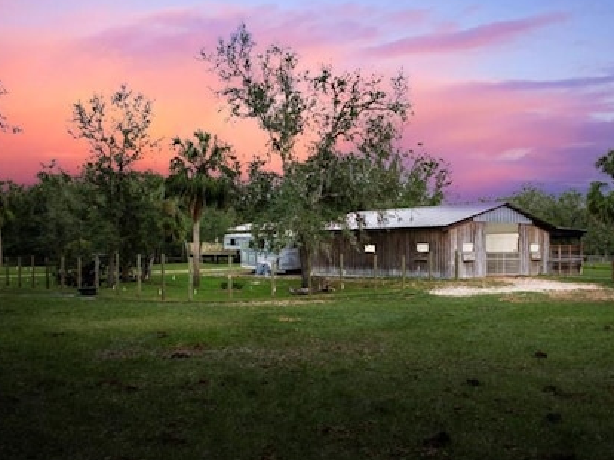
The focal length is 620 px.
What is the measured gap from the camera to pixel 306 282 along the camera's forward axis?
110 feet

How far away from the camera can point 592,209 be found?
35748 millimetres

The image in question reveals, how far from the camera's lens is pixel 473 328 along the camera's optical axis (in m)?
16.5

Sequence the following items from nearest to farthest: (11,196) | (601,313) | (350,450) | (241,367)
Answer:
1. (350,450)
2. (241,367)
3. (601,313)
4. (11,196)

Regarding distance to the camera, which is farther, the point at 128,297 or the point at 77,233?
the point at 77,233

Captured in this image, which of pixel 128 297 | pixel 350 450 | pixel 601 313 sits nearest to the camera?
pixel 350 450

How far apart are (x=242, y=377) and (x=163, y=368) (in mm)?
1763

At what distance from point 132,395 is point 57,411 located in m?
1.20

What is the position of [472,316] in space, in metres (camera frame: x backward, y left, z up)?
(-19.25, -5.25, -2.76)

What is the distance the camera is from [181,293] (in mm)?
32334

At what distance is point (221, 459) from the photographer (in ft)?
22.6

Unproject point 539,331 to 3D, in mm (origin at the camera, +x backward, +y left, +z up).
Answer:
(-15883, -6133, -2688)

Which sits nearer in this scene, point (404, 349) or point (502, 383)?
point (502, 383)

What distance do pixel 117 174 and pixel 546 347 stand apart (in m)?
31.3

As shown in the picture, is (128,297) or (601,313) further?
(128,297)

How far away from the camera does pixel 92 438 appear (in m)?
7.65

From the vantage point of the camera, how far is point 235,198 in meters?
37.1

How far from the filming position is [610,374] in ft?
35.2

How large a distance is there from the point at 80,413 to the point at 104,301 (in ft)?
57.7

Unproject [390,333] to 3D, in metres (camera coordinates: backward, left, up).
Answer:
(-16.06, -2.20, -2.70)

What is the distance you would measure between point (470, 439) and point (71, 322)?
14.1 m

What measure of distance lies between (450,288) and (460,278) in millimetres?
8941

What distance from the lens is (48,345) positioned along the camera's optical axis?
14207mm
